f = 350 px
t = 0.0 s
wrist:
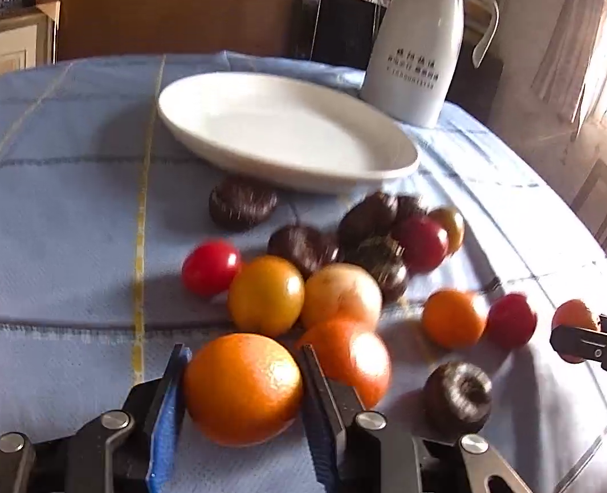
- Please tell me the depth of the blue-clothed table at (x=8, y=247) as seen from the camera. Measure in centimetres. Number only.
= 16.1
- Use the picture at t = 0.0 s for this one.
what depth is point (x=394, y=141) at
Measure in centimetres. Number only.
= 36.1
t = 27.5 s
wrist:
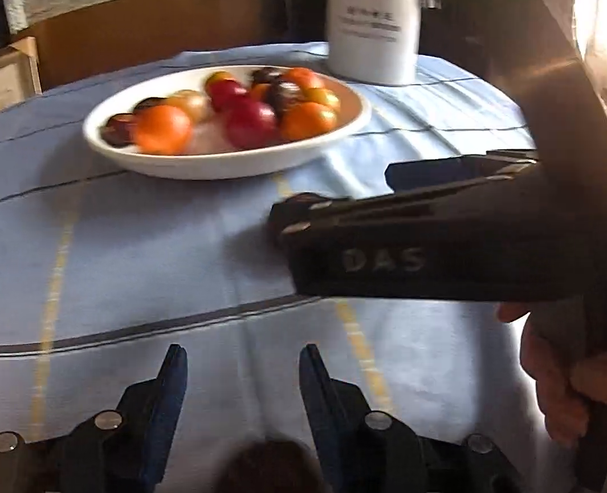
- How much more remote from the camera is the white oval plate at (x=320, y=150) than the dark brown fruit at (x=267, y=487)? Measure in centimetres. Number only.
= 12.9
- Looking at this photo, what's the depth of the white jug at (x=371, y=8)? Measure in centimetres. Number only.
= 39.7
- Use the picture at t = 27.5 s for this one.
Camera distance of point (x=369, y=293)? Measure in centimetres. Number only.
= 9.3
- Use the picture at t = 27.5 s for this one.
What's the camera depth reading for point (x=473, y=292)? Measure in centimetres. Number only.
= 7.7
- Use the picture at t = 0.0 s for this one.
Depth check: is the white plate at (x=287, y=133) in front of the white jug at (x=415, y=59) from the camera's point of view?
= Yes
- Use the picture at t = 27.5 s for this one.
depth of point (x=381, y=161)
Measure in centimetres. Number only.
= 29.1
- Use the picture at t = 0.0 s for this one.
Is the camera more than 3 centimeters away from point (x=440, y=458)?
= Yes
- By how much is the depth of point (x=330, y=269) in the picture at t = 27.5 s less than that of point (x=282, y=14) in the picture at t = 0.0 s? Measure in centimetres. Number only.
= 93.8
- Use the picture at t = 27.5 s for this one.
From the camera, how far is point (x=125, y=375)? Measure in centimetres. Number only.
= 13.7
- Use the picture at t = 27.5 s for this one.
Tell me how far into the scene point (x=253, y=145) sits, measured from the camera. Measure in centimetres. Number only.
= 26.1
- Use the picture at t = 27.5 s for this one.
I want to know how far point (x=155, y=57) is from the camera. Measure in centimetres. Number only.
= 97.2
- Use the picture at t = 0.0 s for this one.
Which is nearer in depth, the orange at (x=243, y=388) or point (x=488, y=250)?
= orange at (x=243, y=388)
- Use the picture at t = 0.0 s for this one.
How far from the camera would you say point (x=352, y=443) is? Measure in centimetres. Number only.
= 7.2
